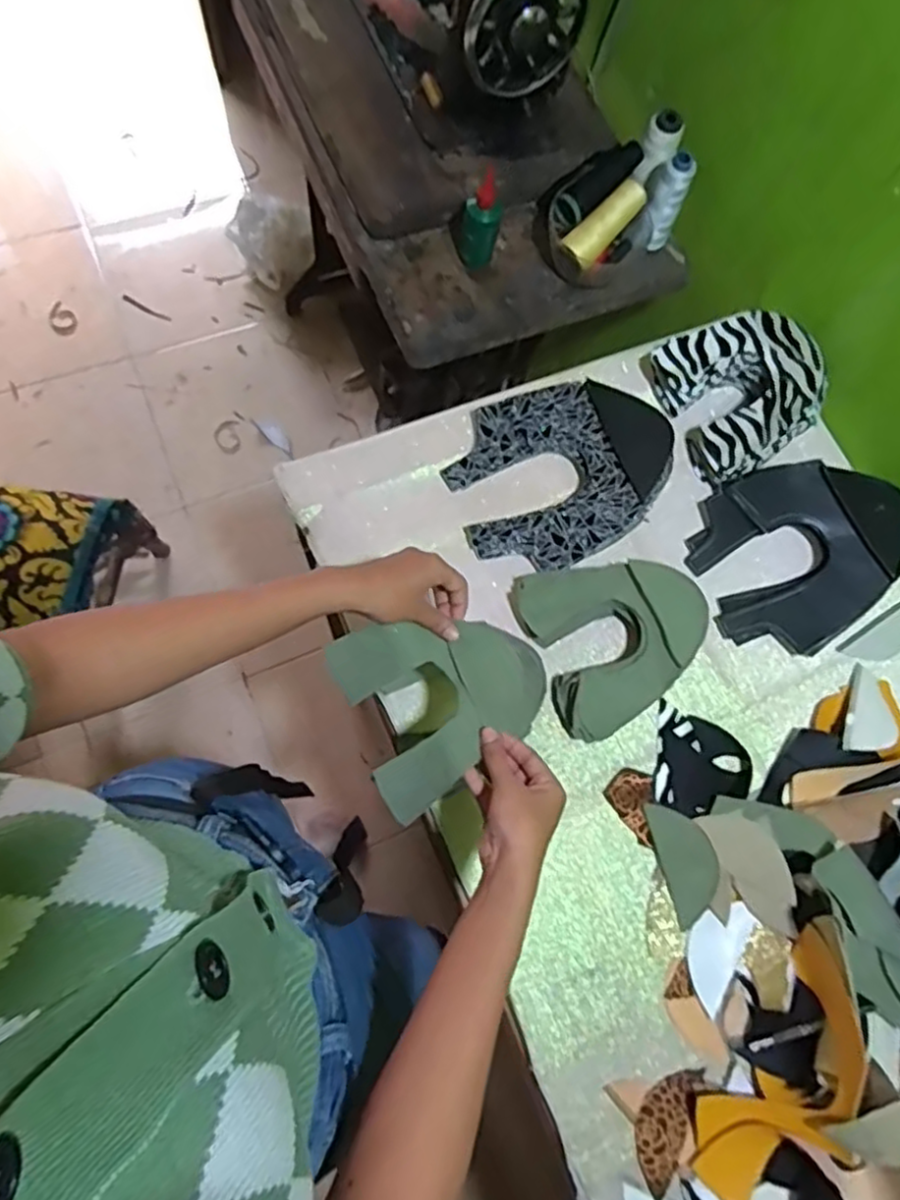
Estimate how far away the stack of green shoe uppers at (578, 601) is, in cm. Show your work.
Opposite edges: (511, 608), (708, 608)
Physical size ≈ 20.0 cm
Size in pixels = 708 − 511 = 197 px
Focal length ≈ 680 px
Distance = focal length × physical size / size in pixels = 680 × 20.0 / 197 = 69.0 cm
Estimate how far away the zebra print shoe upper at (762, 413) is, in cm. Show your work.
Opposite edges: (668, 415), (812, 337)
Physical size ≈ 18.5 cm
Size in pixels = √((812 − 668)² + (415 − 337)²) = 164 px
Distance = focal length × physical size / size in pixels = 680 × 18.5 / 164 = 76.7 cm
